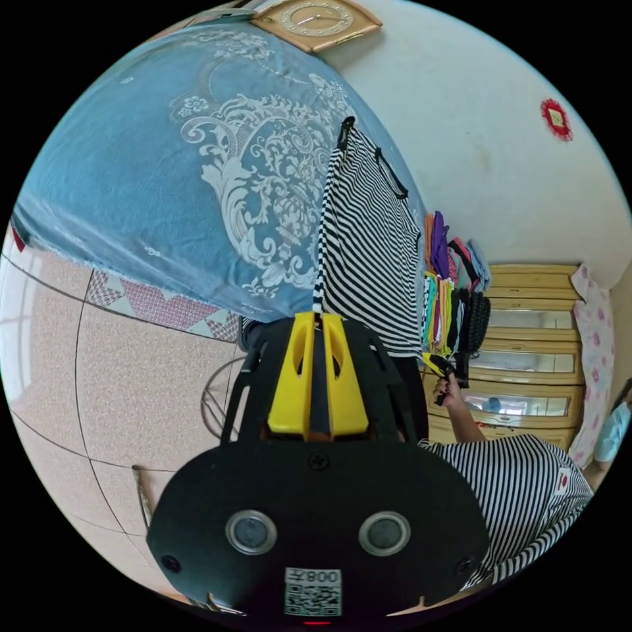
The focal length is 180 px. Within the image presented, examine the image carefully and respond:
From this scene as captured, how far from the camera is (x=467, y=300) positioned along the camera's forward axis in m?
1.311

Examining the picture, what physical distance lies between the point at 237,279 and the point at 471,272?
7.075ft

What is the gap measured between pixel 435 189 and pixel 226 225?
1.735 m

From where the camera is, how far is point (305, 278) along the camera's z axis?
0.355 m

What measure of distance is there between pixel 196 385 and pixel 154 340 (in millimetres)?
313

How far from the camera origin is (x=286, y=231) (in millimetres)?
313

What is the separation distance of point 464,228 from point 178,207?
2267 millimetres

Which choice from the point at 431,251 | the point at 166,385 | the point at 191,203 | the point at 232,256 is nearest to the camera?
the point at 191,203

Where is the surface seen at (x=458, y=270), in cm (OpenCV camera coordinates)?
(144.0, -51.7, 154.8)

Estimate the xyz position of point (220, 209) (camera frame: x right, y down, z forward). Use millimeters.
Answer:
(-146, -164, 221)

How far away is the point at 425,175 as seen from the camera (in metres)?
1.044

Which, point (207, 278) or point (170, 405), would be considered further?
point (170, 405)

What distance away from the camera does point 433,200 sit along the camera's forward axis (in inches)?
49.64

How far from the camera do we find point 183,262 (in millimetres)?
239

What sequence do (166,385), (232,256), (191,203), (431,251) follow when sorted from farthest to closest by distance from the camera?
(431,251)
(166,385)
(232,256)
(191,203)

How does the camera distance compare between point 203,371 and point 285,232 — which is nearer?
point 285,232

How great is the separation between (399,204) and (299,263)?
0.843m

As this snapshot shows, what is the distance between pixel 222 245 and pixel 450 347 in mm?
1256

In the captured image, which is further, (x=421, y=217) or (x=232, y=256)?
(x=421, y=217)

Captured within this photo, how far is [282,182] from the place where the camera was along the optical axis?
304 mm

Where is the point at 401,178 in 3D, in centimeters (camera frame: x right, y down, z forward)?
(52.3, -89.7, 89.3)

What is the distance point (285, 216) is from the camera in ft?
1.024

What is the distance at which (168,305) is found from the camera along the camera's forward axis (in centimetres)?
69.5
